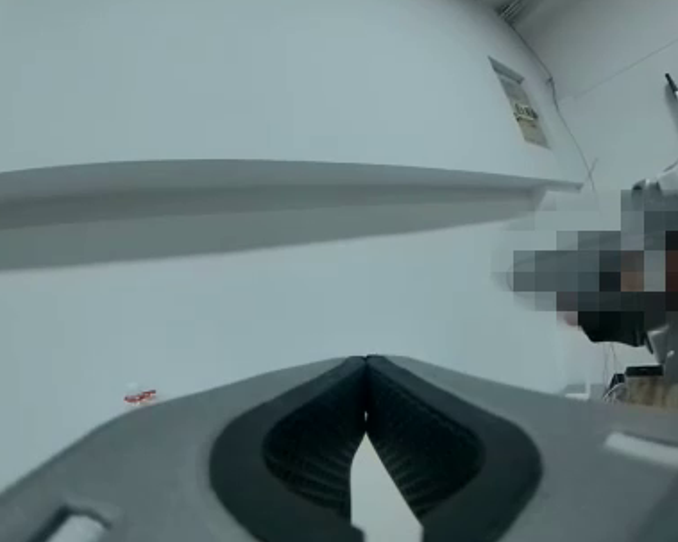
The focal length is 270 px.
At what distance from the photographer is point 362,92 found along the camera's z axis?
638 mm

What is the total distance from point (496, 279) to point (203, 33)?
1.254 metres

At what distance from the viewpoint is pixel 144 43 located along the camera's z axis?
1.390ft

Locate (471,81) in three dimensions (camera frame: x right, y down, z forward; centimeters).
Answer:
(55.6, -79.9, 89.0)

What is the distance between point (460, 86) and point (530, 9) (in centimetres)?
177.4

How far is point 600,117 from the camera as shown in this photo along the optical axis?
3.699ft

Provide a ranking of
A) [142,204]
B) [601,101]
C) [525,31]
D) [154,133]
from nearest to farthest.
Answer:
[154,133]
[142,204]
[601,101]
[525,31]

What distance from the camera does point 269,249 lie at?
0.667 meters

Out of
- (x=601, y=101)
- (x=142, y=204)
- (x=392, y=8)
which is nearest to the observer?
(x=142, y=204)

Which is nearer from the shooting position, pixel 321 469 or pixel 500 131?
pixel 321 469

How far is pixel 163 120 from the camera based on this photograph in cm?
44.2

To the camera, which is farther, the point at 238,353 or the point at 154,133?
the point at 238,353

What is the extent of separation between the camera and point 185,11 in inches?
18.21

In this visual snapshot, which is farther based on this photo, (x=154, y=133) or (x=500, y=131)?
(x=500, y=131)

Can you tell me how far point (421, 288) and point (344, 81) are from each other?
655mm

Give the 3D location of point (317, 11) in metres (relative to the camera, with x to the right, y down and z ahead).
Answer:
(-0.089, -0.807, 0.622)

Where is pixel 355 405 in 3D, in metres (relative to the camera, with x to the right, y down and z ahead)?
(0.006, 0.054, 0.104)

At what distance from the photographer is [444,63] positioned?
834 mm

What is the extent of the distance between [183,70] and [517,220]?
1.364m

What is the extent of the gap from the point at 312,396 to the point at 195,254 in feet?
2.017

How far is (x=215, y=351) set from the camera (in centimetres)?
60.0

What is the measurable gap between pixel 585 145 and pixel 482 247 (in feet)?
4.421

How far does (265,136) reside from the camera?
0.520m
